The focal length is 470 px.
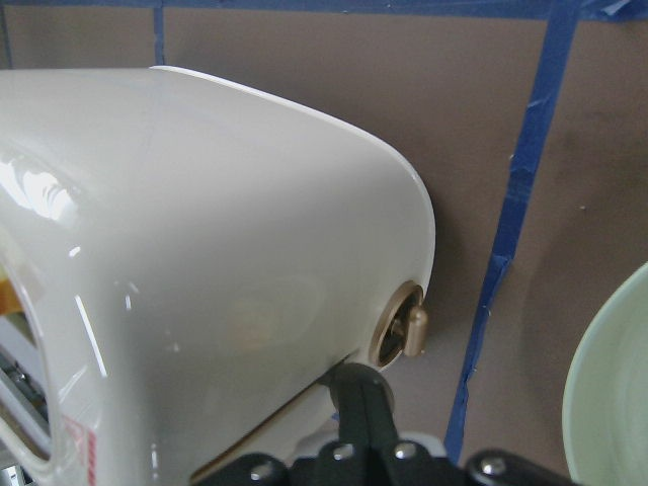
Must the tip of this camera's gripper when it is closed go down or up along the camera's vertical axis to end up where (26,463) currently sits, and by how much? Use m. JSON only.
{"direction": "down", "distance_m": 0.021}

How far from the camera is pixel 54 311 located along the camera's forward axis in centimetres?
11.6

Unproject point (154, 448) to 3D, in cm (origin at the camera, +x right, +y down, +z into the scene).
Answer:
(-4.5, 5.3, 11.9)

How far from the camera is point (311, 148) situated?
7.20 inches

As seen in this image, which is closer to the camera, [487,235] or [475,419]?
[487,235]

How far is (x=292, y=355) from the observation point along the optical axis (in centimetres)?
14.7

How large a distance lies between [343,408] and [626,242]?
0.127 metres

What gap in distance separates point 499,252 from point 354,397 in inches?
4.09

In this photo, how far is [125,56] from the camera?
0.338 meters

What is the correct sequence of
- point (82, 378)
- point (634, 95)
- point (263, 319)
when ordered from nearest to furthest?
point (82, 378), point (263, 319), point (634, 95)

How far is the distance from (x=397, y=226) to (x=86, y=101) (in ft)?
0.435

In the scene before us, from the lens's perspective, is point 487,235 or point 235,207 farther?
point 487,235

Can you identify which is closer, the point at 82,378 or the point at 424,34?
the point at 82,378

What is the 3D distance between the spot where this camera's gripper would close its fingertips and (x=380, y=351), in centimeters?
3.7

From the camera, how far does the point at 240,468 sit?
0.105m

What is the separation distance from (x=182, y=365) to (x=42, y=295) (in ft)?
0.129

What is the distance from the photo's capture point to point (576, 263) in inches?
7.55

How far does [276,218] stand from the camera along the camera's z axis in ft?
0.477

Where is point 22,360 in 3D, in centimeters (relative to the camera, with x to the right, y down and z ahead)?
(-10.1, 4.0, 15.2)

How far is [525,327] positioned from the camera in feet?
0.695

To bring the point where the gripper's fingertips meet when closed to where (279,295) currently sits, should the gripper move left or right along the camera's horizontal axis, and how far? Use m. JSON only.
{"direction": "left", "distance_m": 0.026}

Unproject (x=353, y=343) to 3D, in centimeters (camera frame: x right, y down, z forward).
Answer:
(0.9, 3.9, 17.4)

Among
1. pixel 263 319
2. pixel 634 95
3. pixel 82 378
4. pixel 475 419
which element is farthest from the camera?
pixel 475 419

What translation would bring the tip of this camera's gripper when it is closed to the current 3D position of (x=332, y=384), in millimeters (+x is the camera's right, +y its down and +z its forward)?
(-10, -10, 2)

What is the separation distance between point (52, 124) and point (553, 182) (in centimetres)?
18.7

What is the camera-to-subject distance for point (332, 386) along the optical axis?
16.1 cm

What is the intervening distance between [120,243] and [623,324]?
0.171 metres
